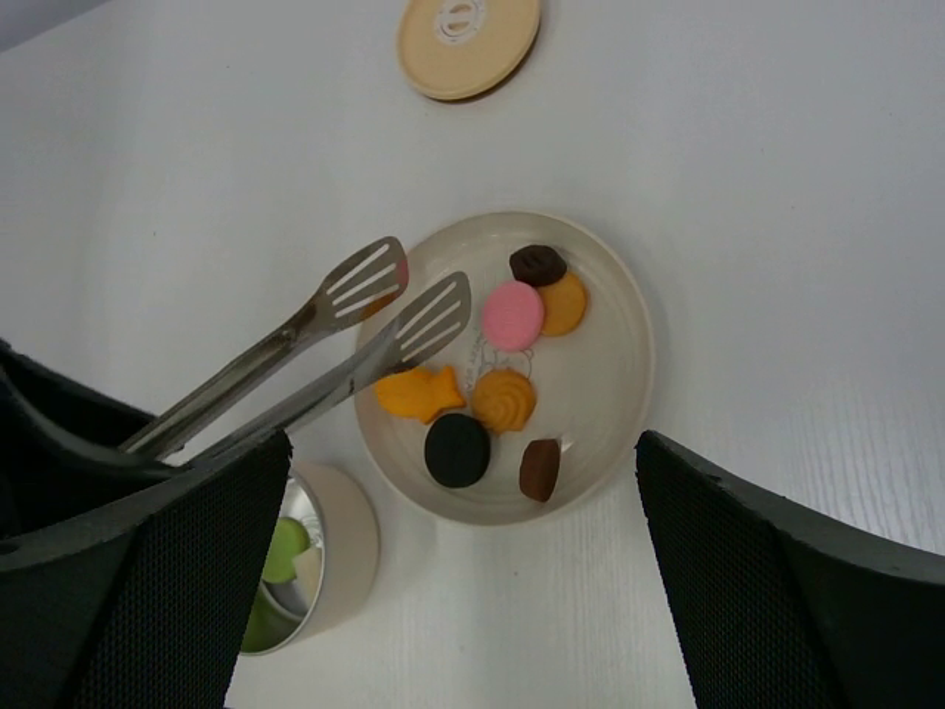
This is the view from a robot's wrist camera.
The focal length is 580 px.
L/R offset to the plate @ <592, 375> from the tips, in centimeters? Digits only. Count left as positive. -7.6
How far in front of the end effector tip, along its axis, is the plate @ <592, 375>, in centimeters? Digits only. 13.5
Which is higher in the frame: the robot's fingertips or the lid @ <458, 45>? the lid @ <458, 45>
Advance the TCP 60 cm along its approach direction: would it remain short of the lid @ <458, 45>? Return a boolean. false
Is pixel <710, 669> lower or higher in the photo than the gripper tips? lower
